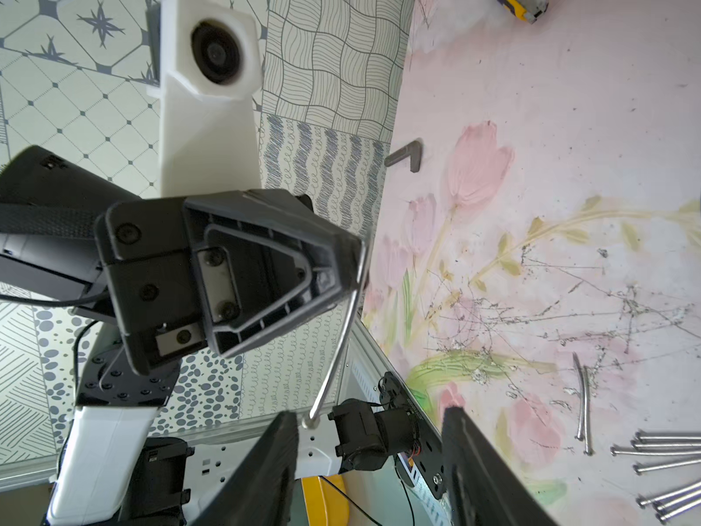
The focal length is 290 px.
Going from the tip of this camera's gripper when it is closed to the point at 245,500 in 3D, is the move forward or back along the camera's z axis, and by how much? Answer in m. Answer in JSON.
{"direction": "back", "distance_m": 0.033}

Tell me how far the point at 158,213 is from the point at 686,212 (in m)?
0.339

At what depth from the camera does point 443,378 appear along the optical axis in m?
0.451

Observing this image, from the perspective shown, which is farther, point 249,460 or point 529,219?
point 529,219

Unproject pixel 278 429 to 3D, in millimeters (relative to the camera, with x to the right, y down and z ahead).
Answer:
(-20, 43, 84)

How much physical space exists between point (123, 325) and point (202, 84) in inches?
3.76

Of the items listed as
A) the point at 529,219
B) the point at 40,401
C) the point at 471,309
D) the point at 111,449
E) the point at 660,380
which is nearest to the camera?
the point at 660,380

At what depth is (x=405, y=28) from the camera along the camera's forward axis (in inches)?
23.23

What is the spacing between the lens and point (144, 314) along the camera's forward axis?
125mm

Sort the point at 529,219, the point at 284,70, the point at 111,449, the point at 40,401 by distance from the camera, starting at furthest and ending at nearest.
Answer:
the point at 40,401 > the point at 284,70 > the point at 529,219 > the point at 111,449

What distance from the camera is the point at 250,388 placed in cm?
75.3

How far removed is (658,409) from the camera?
0.221 meters

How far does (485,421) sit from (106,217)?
42.7cm

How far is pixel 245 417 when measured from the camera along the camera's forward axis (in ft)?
2.548

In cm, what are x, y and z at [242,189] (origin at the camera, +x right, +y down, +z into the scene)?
(-5.7, -3.7, 16.0)

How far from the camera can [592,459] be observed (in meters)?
0.263

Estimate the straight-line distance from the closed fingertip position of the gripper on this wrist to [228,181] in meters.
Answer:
0.125

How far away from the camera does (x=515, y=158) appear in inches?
13.34

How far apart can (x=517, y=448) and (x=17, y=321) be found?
0.788 m

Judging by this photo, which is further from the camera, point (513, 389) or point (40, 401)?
point (40, 401)

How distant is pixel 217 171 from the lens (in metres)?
0.149

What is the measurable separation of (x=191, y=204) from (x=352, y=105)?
0.561 meters

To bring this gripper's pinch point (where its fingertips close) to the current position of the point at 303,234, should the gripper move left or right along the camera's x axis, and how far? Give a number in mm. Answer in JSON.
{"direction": "left", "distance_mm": 21}

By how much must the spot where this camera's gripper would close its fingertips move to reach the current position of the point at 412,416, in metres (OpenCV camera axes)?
(0.102, 0.195, 0.407)

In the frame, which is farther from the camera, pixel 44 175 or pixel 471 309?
pixel 471 309

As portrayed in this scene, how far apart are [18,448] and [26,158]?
2.455ft

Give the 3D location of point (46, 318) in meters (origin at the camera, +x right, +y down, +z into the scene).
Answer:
(-0.528, 0.090, 0.547)
